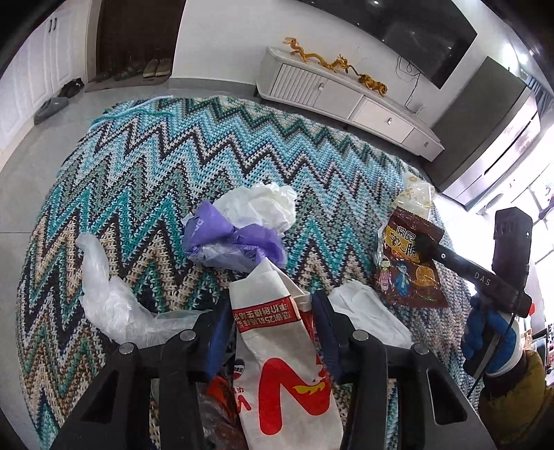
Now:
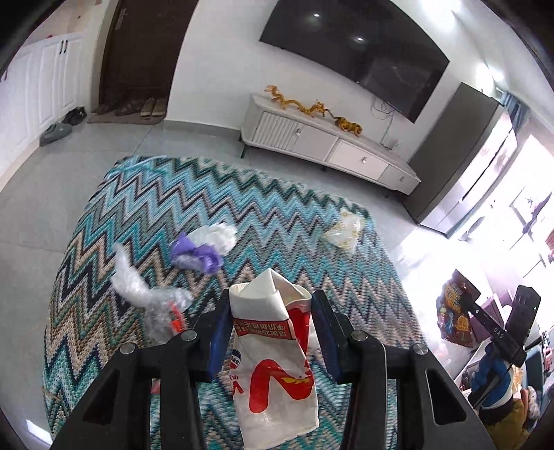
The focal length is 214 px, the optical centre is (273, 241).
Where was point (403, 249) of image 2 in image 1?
hidden
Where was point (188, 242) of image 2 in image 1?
[218, 220]
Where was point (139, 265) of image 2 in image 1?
[130, 265]
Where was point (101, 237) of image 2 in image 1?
[72, 220]
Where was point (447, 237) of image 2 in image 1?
[466, 210]
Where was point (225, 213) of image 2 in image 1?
[268, 168]
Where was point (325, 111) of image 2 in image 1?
[348, 67]
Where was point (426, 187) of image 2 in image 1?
[449, 156]
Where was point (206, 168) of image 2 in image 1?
[232, 108]
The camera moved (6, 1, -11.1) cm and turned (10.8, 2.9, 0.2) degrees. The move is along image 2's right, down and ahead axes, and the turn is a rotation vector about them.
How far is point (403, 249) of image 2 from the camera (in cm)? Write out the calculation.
Same point in image 1: hidden, so can't triangulate
Depth ≈ 145.7 cm
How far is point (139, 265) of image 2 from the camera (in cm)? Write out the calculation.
Same point in image 1: (130, 265)
Lens distortion: too large to triangulate
Depth ≈ 22.6 cm
